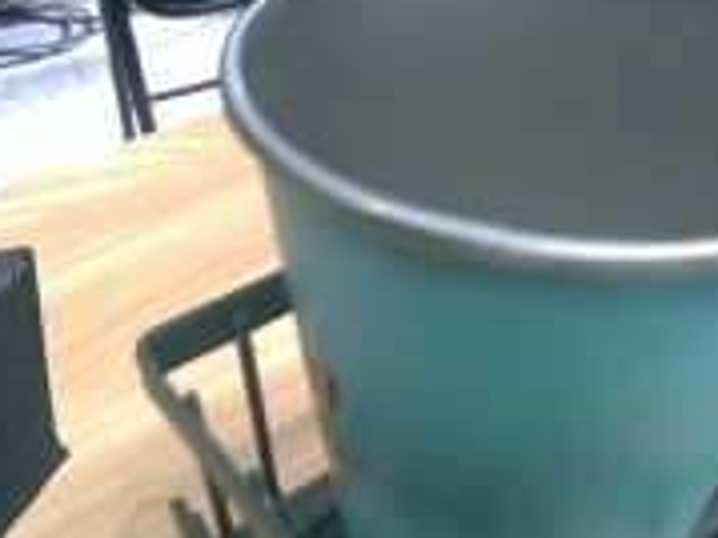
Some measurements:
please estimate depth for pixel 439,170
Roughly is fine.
0.15 m
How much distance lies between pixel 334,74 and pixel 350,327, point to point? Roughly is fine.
0.05 m
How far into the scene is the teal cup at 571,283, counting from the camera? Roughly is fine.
0.08 m
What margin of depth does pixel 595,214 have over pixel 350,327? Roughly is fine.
0.06 m
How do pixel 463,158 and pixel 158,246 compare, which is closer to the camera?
Pixel 463,158
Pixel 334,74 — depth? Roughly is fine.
0.14 m
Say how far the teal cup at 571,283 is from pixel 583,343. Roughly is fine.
0.01 m
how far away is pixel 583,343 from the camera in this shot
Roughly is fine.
0.09 m
